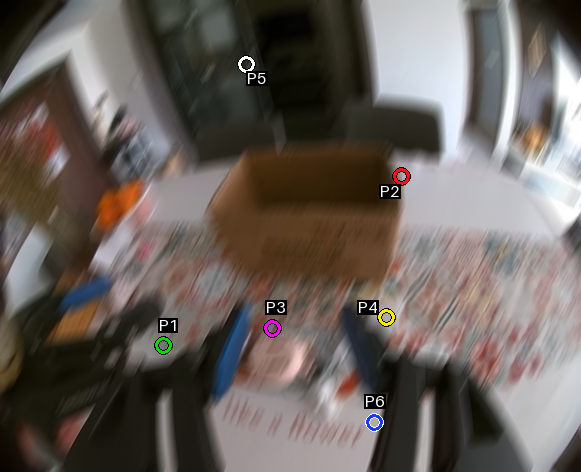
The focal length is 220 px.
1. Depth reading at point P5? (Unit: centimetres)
106.6
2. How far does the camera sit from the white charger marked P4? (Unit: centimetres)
25.9
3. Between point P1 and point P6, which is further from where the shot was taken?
point P1
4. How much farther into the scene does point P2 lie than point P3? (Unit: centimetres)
17.1
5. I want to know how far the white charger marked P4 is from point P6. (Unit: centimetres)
14.0
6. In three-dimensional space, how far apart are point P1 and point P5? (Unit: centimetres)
157.7
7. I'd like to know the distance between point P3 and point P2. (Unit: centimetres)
44.8
